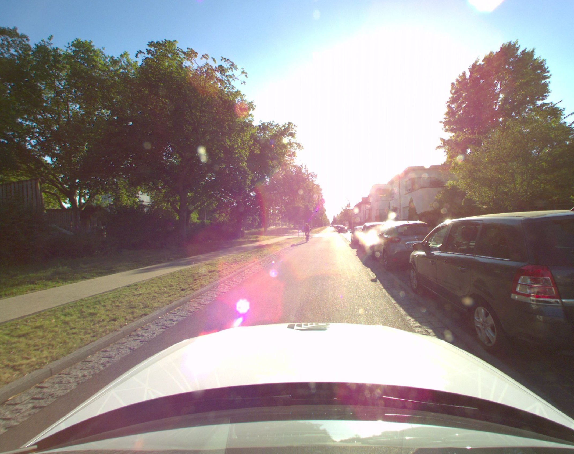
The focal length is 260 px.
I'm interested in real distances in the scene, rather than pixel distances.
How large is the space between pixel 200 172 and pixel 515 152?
66.2 feet

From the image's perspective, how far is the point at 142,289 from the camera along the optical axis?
256 inches

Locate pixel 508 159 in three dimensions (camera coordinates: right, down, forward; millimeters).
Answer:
(7979, -2385, 8794)

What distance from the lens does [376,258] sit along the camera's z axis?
425 inches

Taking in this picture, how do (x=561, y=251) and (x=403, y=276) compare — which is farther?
(x=403, y=276)

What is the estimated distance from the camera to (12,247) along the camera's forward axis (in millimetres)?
8999

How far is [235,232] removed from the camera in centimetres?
2600

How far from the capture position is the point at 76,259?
10.6 metres

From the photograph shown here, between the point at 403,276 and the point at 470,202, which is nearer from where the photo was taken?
the point at 403,276

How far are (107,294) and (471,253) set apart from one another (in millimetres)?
6871

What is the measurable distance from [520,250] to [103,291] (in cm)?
765

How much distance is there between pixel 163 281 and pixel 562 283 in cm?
788

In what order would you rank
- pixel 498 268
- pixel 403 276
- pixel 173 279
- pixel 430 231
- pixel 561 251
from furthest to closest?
pixel 173 279 → pixel 403 276 → pixel 430 231 → pixel 498 268 → pixel 561 251

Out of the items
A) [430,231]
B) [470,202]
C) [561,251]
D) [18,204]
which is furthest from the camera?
[470,202]

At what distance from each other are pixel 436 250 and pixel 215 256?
10241 millimetres

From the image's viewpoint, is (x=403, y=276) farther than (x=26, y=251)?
No

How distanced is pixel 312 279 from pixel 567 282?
216 inches

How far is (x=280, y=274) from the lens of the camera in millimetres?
8245

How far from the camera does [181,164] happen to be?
1522cm

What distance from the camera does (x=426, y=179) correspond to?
28.4m

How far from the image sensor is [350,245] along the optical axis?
1811 cm

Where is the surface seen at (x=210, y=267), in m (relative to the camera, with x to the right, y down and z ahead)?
(-2.69, 1.42, 9.59)

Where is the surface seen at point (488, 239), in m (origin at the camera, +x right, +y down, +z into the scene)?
(2.41, 0.15, 2.94)
